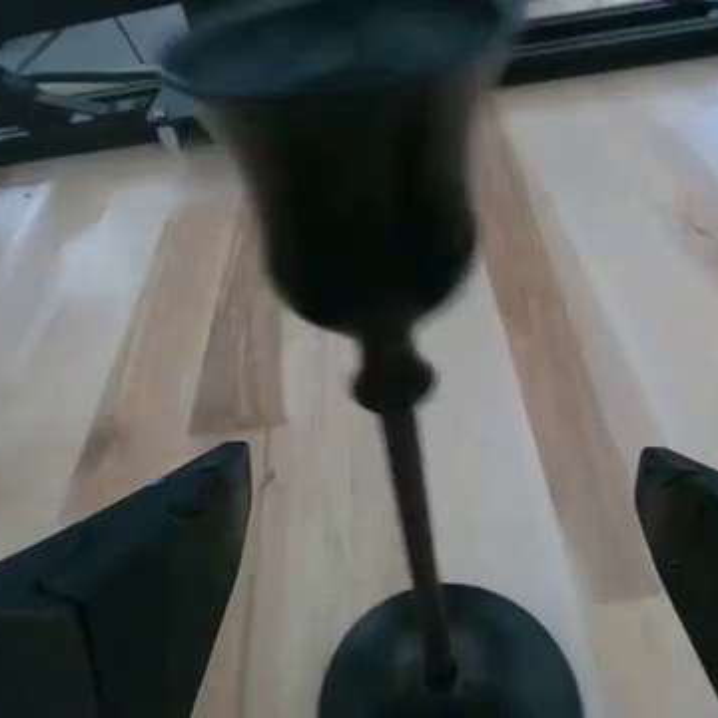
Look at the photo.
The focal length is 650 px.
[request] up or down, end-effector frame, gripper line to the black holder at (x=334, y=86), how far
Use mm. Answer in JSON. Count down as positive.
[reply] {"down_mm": -58}
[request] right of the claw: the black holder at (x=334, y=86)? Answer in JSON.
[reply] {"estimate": false}
